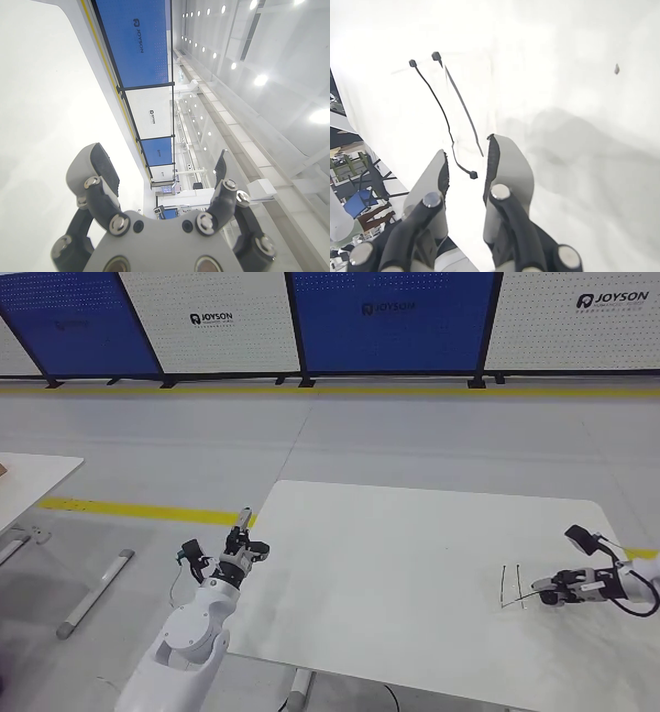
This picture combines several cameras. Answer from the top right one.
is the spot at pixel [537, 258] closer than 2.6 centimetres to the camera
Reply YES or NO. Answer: NO
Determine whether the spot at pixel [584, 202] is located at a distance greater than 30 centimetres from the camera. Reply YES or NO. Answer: NO
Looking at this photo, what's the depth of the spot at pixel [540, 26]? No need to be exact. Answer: 12 centimetres
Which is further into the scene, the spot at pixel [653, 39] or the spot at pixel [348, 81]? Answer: The spot at pixel [348, 81]
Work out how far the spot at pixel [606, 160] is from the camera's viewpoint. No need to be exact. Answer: 12 centimetres
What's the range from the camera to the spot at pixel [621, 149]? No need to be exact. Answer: 11 centimetres
